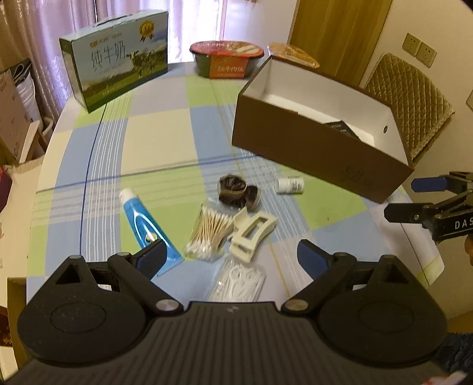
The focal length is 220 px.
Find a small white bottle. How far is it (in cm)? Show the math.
Location: (284, 185)
Edges: (274, 186), (304, 185)
Apparent size = sqrt((304 - 274)^2 + (186 - 185)^2) = 30 px
Real size ≈ 5.1 cm
Distance from the camera = focal length * real size / apparent size = 220 * 5.1 / 30 = 37.4 cm
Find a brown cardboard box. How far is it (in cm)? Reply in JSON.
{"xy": [286, 102], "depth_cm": 54.5}
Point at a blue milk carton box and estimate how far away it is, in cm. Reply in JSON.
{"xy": [112, 56], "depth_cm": 38.9}
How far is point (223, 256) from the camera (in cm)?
29.9
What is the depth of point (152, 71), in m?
0.523
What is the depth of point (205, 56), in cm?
50.0
